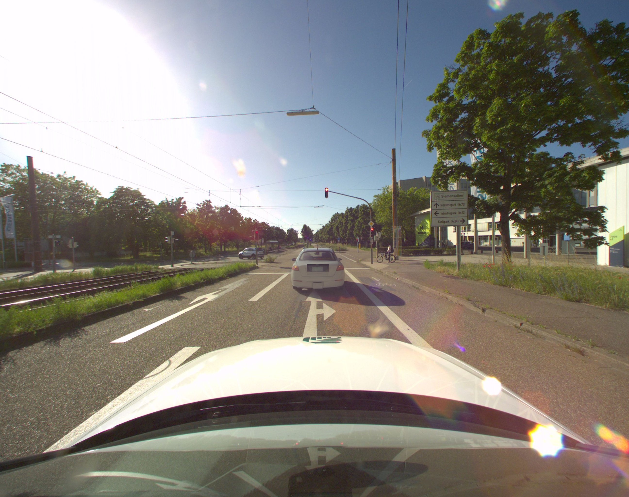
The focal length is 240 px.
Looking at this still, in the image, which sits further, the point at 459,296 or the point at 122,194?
the point at 122,194

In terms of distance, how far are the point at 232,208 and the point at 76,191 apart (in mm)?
33247

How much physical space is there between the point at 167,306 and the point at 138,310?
2.02 ft

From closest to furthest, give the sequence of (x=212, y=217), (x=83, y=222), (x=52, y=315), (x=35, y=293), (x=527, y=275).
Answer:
(x=52, y=315)
(x=527, y=275)
(x=35, y=293)
(x=83, y=222)
(x=212, y=217)

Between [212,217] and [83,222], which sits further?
[212,217]

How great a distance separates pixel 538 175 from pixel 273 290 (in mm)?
13364

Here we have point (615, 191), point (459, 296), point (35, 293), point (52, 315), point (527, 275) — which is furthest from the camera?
point (615, 191)

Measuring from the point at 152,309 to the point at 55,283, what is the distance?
1002cm

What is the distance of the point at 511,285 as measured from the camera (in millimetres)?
8030

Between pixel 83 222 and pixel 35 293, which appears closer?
pixel 35 293

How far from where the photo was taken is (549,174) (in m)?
10.4

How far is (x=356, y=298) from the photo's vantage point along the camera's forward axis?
6914mm

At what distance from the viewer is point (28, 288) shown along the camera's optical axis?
10.2 metres

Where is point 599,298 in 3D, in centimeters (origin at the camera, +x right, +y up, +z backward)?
(665, -119, -558)

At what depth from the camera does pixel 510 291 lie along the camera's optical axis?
7.22 m

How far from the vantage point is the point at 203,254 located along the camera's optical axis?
55.3 meters

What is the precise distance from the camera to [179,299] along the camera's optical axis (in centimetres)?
716

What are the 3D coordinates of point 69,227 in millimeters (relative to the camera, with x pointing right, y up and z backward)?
(-46547, 3720, -43947)

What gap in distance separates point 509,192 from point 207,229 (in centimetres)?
5832

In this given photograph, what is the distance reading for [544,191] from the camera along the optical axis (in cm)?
1246

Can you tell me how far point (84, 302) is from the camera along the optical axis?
4.99 meters

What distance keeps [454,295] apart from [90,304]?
9.21 meters

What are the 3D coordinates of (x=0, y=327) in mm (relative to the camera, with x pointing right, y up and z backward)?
(-5140, -1284, -3804)
